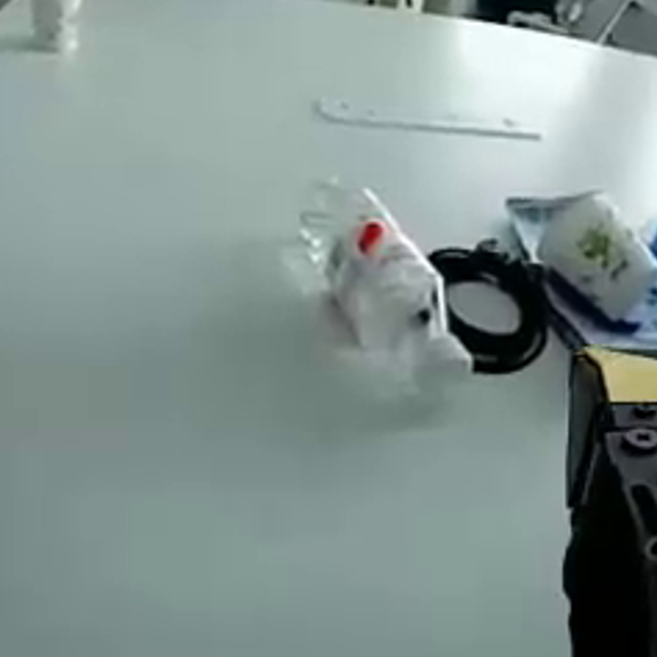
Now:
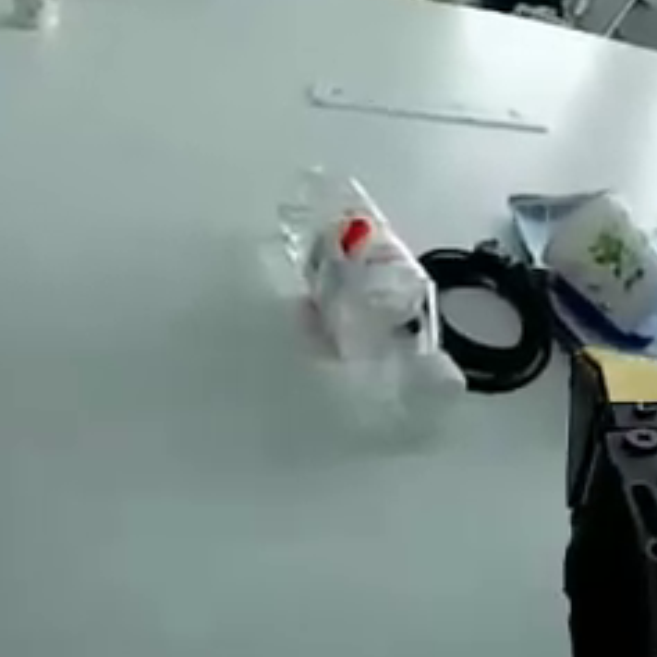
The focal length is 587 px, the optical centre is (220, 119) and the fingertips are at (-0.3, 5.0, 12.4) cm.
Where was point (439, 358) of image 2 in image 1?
[448, 341]
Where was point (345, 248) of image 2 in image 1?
[362, 248]
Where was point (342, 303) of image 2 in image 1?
[361, 296]
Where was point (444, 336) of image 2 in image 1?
[452, 324]
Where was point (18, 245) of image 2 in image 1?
[57, 258]
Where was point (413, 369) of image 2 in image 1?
[425, 352]
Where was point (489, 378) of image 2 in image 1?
[492, 360]
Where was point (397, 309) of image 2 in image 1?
[409, 300]
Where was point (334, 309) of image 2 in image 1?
[353, 302]
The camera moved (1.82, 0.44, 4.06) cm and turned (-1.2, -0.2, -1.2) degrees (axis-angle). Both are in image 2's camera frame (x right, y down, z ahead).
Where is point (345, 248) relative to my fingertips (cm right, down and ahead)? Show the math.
Same point in image 1: (362, 248)
Lens distortion: too large to triangulate
Depth ≈ 30.2 cm
Right of the camera ≈ 6.6 cm
Down from the camera ≈ 6.9 cm
Offset = (right, down, depth) − fingertips = (6.6, 6.9, 30.2) − (-0.3, 5.0, 12.4) = (6.9, 1.9, 17.8) cm
Is that point where the fingertips would close? no
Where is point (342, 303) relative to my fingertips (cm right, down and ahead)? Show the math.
Same point in image 1: (361, 296)
Lens distortion: too large to triangulate
Depth ≈ 28.7 cm
Right of the camera ≈ 6.2 cm
Down from the camera ≈ 9.5 cm
Offset = (right, down, depth) − fingertips = (6.2, 9.5, 28.7) − (-0.3, 5.0, 12.4) = (6.5, 4.5, 16.3) cm
Is that point where the fingertips would close? no
